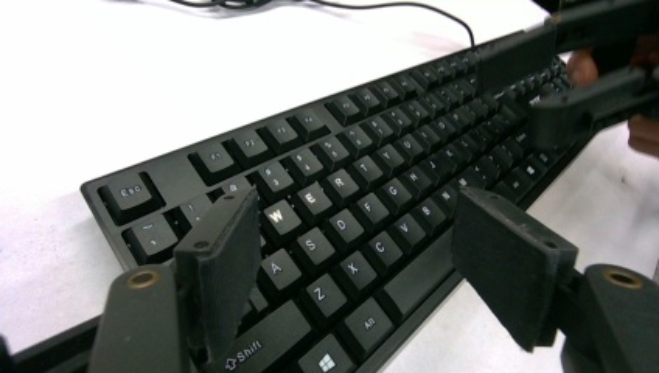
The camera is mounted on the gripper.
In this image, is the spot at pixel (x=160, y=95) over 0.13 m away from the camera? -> yes
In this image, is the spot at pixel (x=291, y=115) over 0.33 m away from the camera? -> no
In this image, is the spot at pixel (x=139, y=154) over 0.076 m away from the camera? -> yes
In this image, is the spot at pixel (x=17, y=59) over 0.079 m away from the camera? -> yes
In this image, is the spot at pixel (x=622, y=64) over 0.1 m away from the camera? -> yes
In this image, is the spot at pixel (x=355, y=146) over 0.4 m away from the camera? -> no
